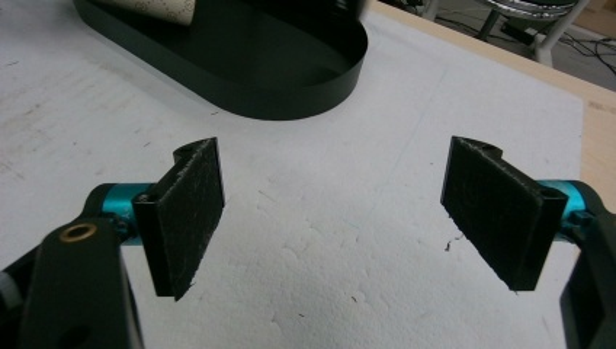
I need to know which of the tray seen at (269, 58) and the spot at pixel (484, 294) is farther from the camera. tray seen at (269, 58)
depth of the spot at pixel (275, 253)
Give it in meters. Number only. 0.172
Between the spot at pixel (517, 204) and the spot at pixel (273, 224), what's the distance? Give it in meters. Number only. 0.128
